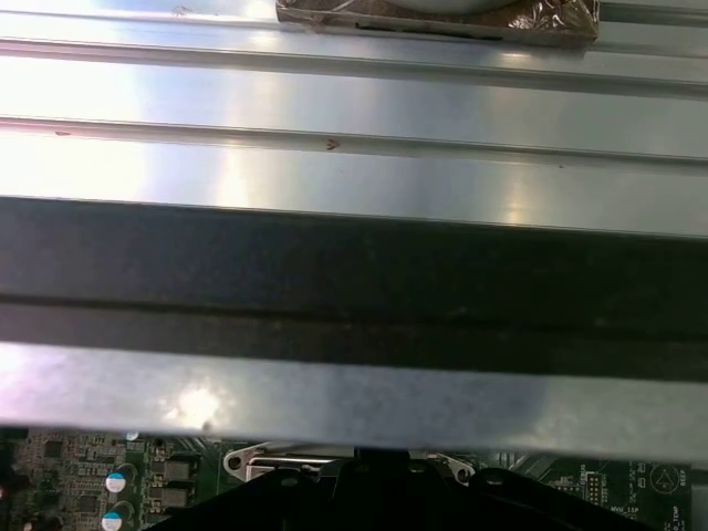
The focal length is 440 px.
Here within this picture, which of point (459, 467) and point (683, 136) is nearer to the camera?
point (459, 467)

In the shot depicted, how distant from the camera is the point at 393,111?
21.8 cm

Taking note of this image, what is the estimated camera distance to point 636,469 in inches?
7.15

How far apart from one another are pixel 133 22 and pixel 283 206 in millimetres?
120

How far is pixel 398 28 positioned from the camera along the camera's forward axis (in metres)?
0.217

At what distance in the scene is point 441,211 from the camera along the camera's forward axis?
216 mm

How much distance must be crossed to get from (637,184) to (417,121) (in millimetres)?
115

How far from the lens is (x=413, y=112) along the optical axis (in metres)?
0.218

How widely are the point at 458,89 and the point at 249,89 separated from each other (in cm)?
10.4

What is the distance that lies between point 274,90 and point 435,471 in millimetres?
186

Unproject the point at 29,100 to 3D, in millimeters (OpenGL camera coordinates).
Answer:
(-158, 84, -213)

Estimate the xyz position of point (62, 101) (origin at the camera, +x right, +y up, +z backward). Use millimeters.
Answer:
(-142, 83, -214)

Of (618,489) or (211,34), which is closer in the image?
(618,489)

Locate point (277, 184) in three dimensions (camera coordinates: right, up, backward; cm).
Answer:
(-3.7, 4.2, -21.6)

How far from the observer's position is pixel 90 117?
21.4cm

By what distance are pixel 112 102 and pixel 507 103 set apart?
19.6cm

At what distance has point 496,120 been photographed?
8.59 inches

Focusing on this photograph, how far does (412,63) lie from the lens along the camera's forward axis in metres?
0.219

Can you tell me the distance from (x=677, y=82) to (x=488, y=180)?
4.29 inches

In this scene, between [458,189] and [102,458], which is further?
[458,189]

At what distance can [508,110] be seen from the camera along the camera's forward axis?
0.219m
